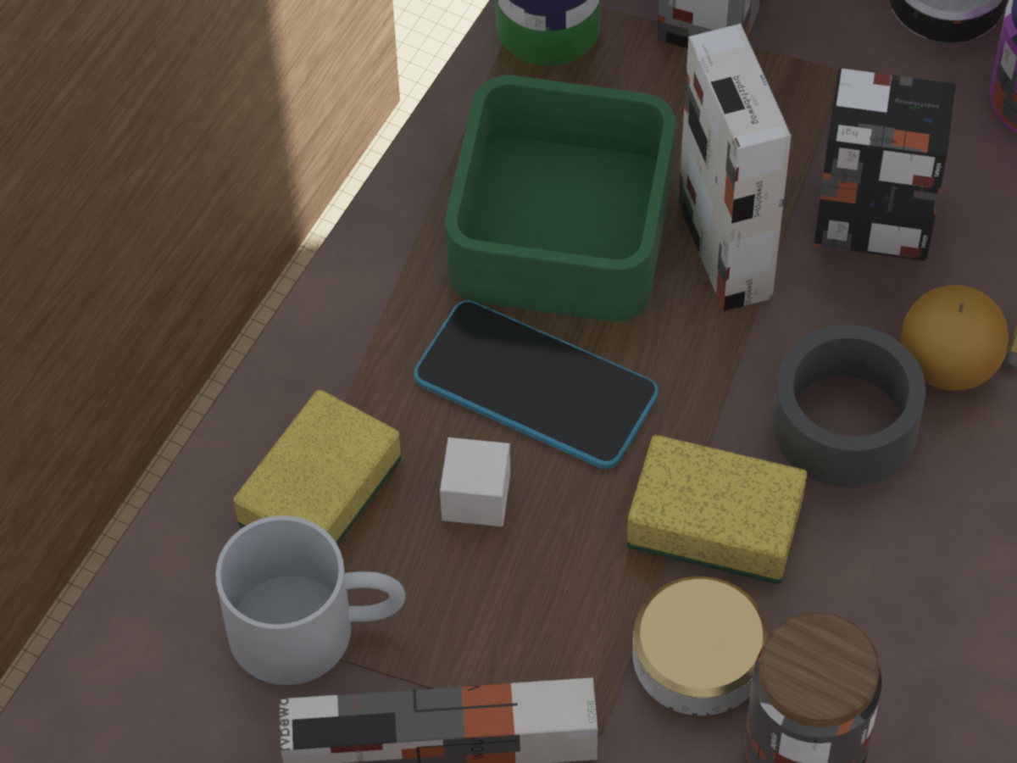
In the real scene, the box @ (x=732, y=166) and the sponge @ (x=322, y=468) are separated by 1 foot, point to point.
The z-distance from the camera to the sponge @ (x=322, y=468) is 6 feet.
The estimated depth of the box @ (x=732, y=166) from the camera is 6 feet.
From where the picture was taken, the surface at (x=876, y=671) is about 6 feet away.
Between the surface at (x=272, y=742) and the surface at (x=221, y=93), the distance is 3 feet.
